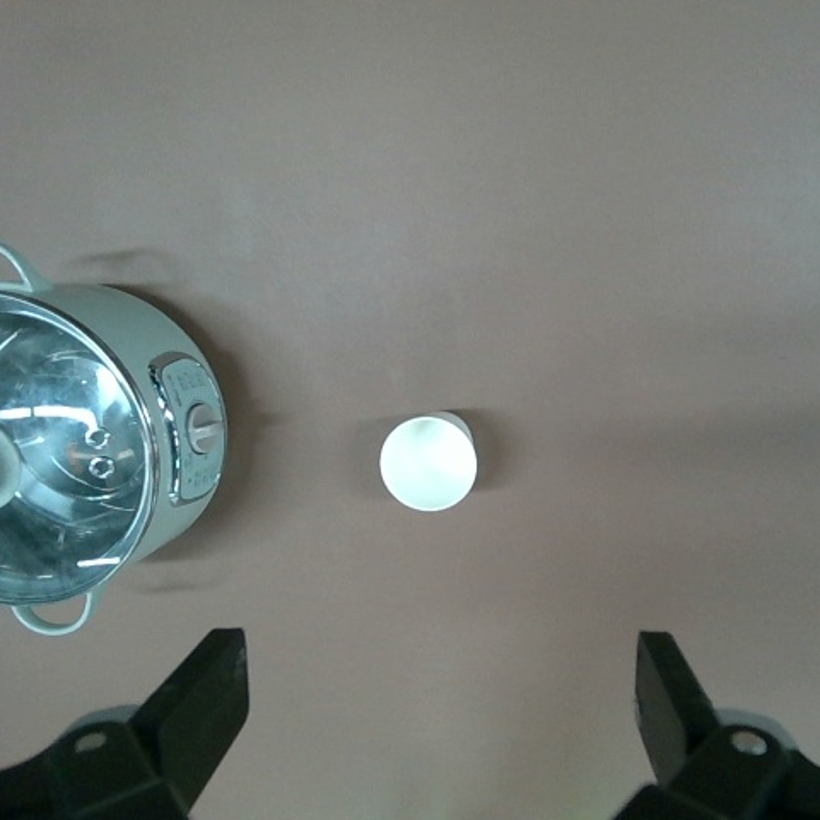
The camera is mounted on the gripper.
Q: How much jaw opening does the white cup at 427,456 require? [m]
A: 0.075 metres
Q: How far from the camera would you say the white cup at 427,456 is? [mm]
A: 521 millimetres
